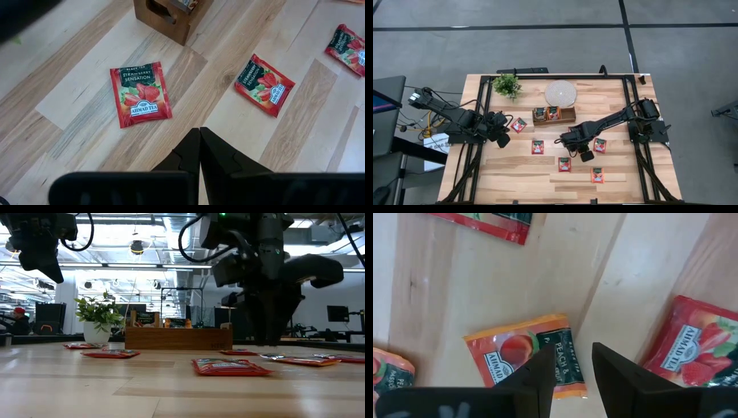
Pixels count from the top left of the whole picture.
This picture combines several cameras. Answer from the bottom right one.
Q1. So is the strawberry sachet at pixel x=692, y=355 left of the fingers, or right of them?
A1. Right.

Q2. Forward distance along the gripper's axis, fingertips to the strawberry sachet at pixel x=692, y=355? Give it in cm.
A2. 0.6cm.

